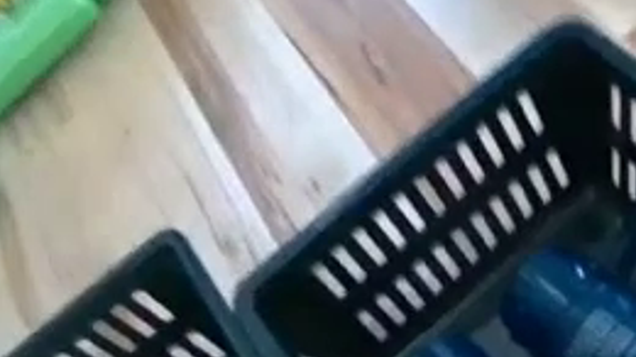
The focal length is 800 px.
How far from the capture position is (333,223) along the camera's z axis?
0.645 ft

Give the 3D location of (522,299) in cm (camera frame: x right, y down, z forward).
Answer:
(5.1, 3.0, 18.9)

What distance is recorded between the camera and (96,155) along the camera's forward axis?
0.334 m

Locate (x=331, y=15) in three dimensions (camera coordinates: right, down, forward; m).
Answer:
(0.007, -0.062, 0.317)

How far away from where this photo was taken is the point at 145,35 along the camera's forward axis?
0.361 meters

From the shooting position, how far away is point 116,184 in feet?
1.052

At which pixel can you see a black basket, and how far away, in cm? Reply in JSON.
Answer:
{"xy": [443, 216], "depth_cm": 20.9}

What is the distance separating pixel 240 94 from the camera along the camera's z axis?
316 mm

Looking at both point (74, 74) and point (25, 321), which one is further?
point (74, 74)

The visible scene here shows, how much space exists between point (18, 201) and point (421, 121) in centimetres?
17.4

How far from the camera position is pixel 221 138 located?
0.308 m

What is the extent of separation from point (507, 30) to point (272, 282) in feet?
0.440

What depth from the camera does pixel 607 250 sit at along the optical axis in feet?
0.698

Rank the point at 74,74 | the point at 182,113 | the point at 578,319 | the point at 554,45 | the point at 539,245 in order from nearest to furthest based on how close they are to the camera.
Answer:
the point at 578,319, the point at 554,45, the point at 539,245, the point at 182,113, the point at 74,74

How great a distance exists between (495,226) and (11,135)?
0.235 m

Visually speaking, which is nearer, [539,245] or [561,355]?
[561,355]

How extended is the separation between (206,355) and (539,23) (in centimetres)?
15.5

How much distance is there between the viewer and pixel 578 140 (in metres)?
0.214
